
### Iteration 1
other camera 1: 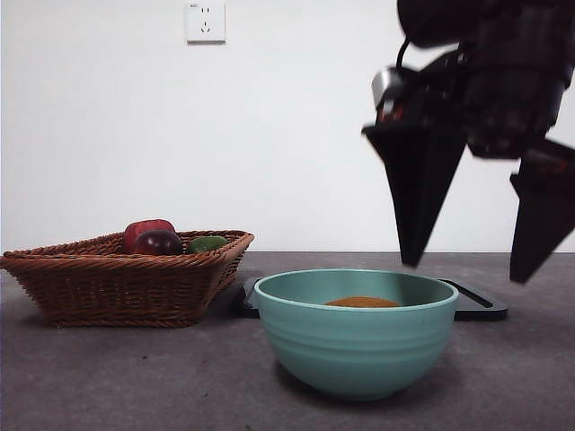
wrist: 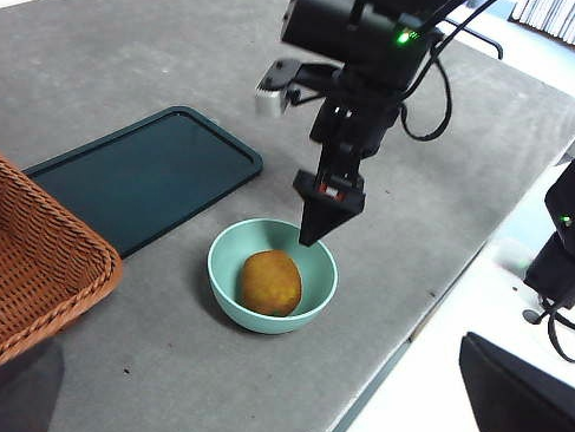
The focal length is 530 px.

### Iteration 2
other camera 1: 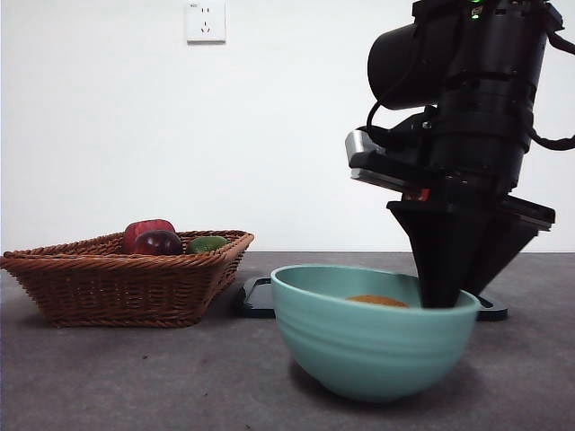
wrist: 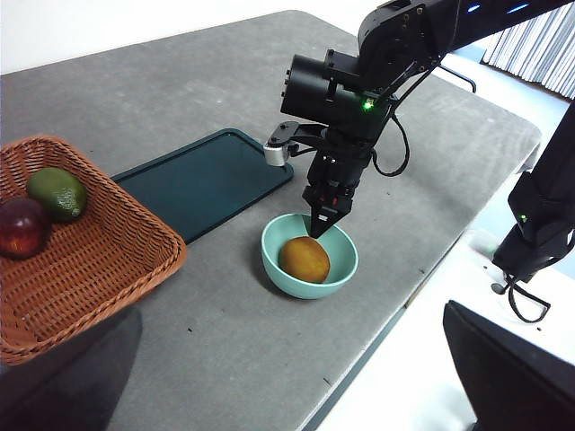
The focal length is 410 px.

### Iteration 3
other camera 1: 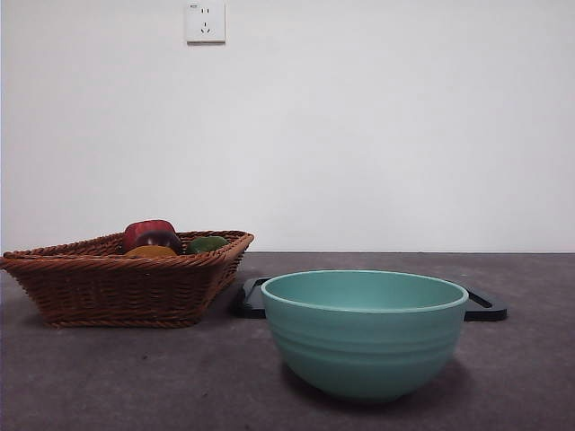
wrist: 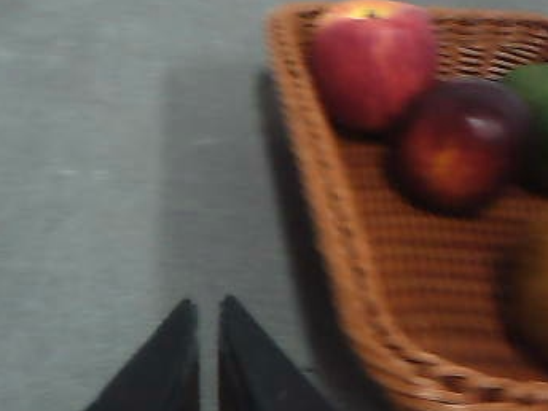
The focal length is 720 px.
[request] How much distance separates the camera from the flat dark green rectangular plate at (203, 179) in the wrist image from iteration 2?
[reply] 62.9 cm.
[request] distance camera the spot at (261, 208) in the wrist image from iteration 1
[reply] 62.4 cm.
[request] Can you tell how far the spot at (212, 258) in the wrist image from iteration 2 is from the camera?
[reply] 52.7 cm.
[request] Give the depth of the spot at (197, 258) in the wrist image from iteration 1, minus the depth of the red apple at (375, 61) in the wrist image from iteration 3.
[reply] 17.7 cm.
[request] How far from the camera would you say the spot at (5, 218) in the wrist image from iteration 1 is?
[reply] 50.7 cm.
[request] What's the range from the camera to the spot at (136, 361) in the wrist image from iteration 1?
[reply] 45.4 cm.
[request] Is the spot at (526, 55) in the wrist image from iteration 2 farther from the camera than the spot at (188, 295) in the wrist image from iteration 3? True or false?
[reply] True.
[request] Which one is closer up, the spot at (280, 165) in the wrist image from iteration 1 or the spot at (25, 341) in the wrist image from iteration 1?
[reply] The spot at (25, 341) in the wrist image from iteration 1.
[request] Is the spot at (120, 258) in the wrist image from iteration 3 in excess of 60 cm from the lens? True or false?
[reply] False.
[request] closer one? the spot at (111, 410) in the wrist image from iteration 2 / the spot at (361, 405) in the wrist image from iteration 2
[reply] The spot at (111, 410) in the wrist image from iteration 2.
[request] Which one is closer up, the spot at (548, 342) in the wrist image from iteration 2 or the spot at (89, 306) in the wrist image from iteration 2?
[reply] The spot at (89, 306) in the wrist image from iteration 2.
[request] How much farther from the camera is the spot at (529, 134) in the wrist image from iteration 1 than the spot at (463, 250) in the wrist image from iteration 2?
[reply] 25.2 cm.
